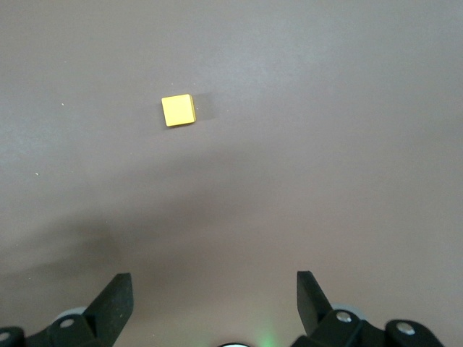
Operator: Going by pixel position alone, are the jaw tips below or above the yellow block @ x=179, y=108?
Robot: below
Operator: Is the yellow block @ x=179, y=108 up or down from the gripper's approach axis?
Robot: up
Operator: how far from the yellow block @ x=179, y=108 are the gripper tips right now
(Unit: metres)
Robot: roughly 0.390m
